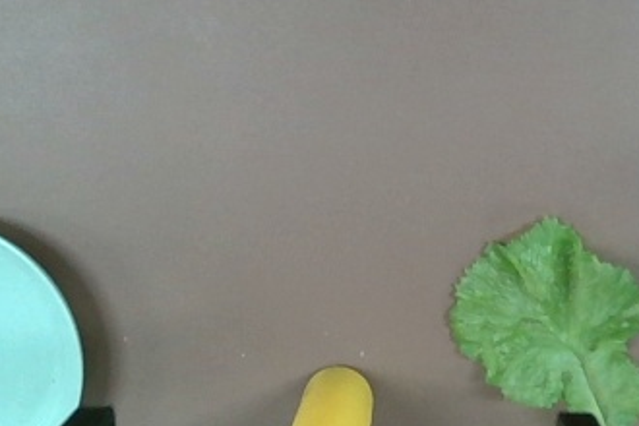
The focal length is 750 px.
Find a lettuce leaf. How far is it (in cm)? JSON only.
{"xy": [548, 316], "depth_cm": 48.9}
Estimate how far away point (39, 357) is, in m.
0.510
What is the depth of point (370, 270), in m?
0.500
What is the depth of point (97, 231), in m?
0.504
